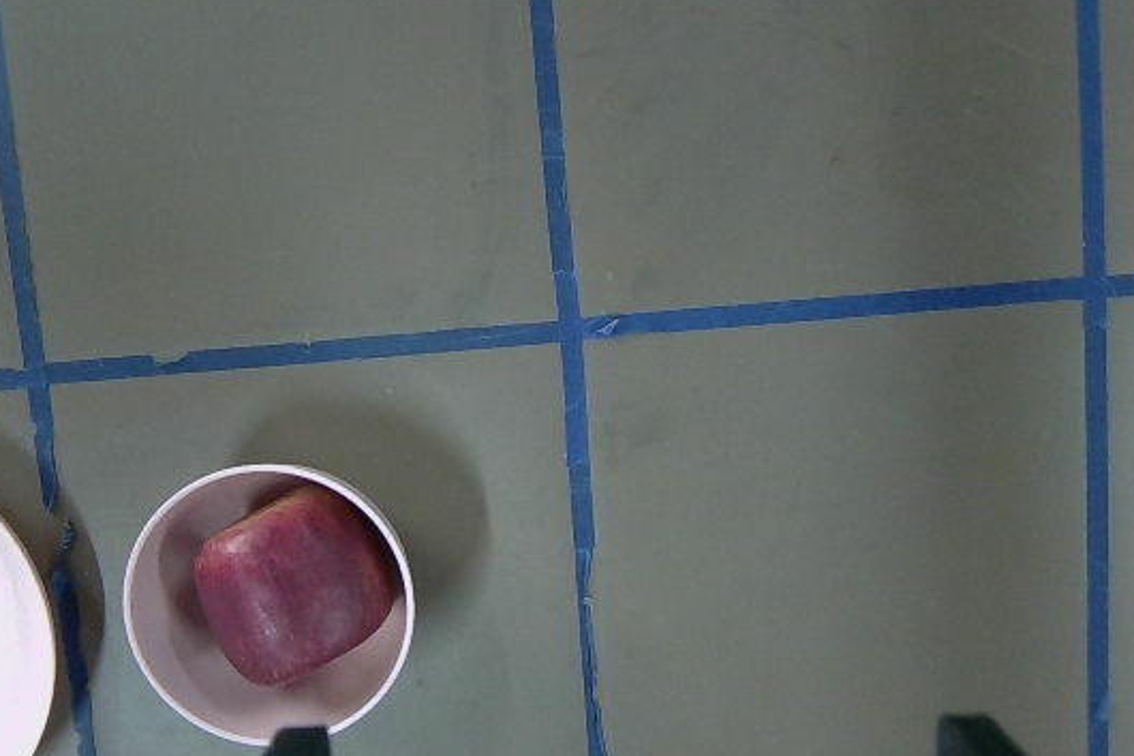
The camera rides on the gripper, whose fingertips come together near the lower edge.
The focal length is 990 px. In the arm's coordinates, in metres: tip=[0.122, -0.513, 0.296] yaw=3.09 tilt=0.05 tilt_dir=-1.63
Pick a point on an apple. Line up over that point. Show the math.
Apple: at (296, 585)
Going straight down, the gripper lands at: (586, 479)
Offset right in the picture ≈ -0.117 m
Offset up in the picture ≈ -0.030 m
Picture right, in the arm's axes = (cos(yaw), sin(yaw)) = (cos(3.09), sin(3.09)) = (-0.999, 0.052)
Picture up, in the arm's axes = (-sin(yaw), cos(yaw)) = (-0.052, -0.999)
Move = offset right · picture right + offset up · picture up = -0.117 · (-0.999, 0.052) + (-0.030) · (-0.052, -0.999) = (0.118, 0.024) m
Target = tip + move = (0.122, -0.513) + (0.118, 0.024) = (0.240, -0.489) m
Length of the move = √(0.118² + 0.024²) = 0.120 m
Already lined up (within 0.02 m)? 0.120 ≥ 0.02, so no
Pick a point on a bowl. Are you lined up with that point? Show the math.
Bowl: at (180, 660)
Going straight down, the gripper lands at: (586, 479)
Offset right in the picture ≈ -0.174 m
Offset up in the picture ≈ -0.067 m
Picture right, in the arm's axes = (cos(yaw), sin(yaw)) = (cos(3.09), sin(3.09)) = (-0.999, 0.052)
Picture up, in the arm's axes = (-sin(yaw), cos(yaw)) = (-0.052, -0.999)
Move = offset right · picture right + offset up · picture up = -0.174 · (-0.999, 0.052) + (-0.067) · (-0.052, -0.999) = (0.177, 0.058) m
Target = tip + move = (0.122, -0.513) + (0.177, 0.058) = (0.299, -0.455) m
Length of the move = √(0.177² + 0.058²) = 0.186 m
Lined up (within 0.02 m)? 0.186 ≥ 0.02, so no
